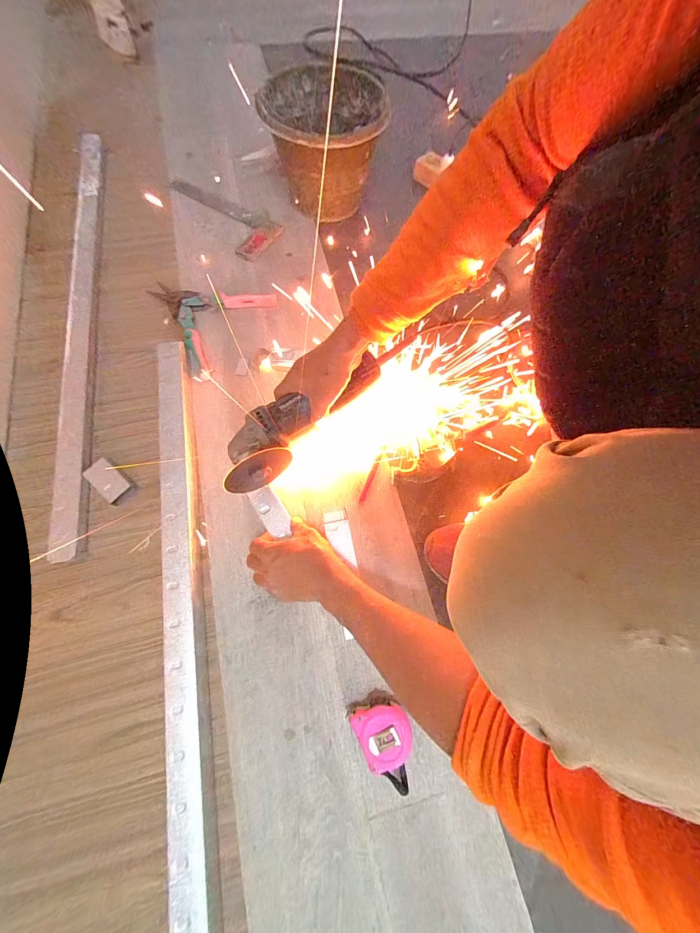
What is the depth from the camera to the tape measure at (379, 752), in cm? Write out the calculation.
Opposite edges: (367, 702), (407, 795)
True size across the view ≈ 12.6 cm
Size in the image = √((407 - 367)² + (795 - 702)²) = 101 px
Focal length ≈ 320 px
Depth = focal length · true size / size in the image = 320 · 12.6 / 101 = 39.9 cm
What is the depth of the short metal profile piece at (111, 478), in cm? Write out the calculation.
Opposite edges: (91, 464), (123, 496)
True size across the view ≈ 7.0 cm
Size in the image = √((123 - 91)² + (496 - 464)²) = 45 px
Depth = focal length · true size / size in the image = 320 · 7.0 / 45 = 49.8 cm
